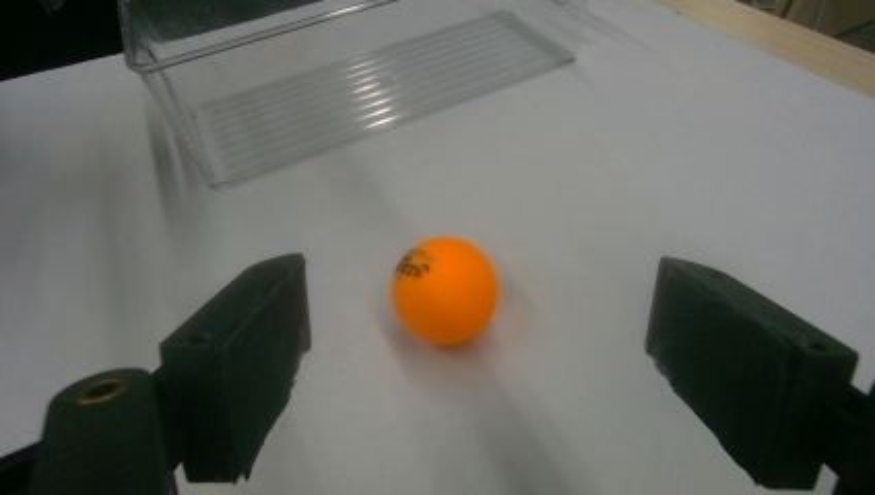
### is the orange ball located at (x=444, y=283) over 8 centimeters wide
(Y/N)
N

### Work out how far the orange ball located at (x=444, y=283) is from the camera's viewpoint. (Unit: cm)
Approximately 15.4 centimeters

